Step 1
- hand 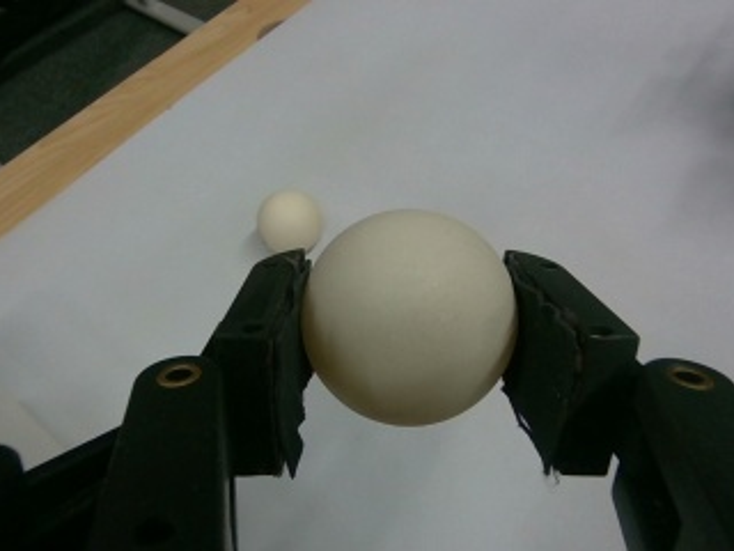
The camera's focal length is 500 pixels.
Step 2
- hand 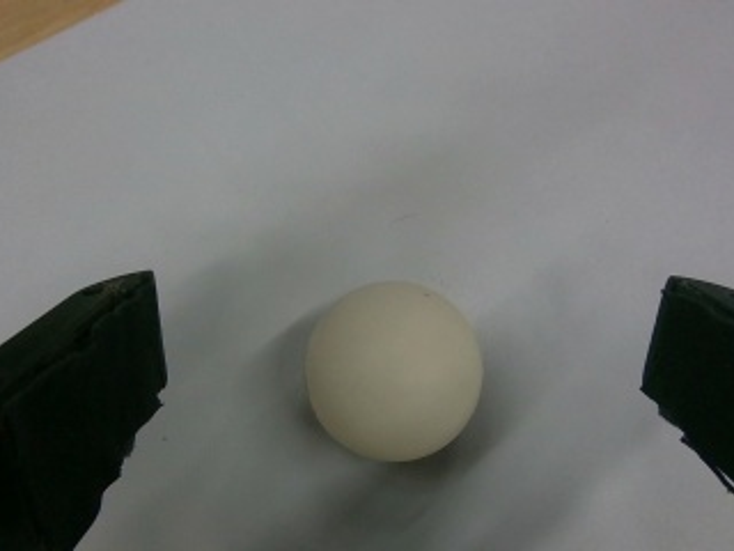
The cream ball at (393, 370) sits 9.8cm from the camera.
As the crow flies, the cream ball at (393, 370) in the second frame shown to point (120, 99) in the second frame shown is 14.2cm.
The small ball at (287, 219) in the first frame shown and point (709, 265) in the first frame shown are 25.0cm apart.
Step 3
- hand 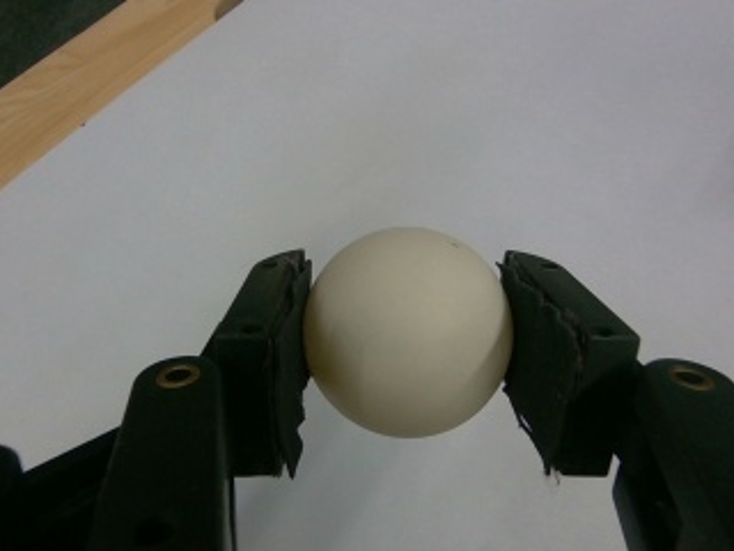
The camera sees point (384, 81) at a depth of 30.3cm.
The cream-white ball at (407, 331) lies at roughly 8.1cm from the camera.
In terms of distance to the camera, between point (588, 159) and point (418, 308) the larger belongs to point (588, 159).
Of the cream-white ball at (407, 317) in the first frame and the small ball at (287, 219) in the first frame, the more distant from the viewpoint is the small ball.
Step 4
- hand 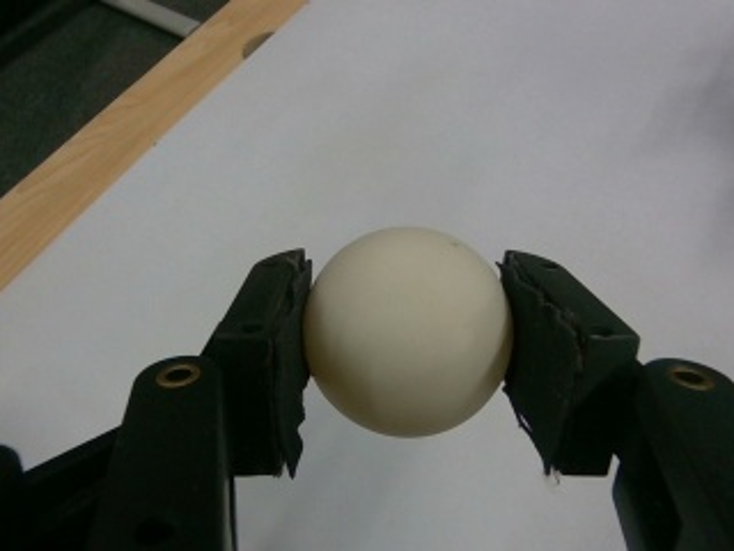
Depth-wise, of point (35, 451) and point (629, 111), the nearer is point (35, 451).
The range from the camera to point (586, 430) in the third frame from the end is 12.9cm.
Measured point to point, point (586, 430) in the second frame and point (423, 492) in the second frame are 4.5cm apart.
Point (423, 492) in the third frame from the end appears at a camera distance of 12.2cm.
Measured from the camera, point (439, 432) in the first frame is 25.1cm away.
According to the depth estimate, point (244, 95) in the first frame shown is 40.9cm from the camera.
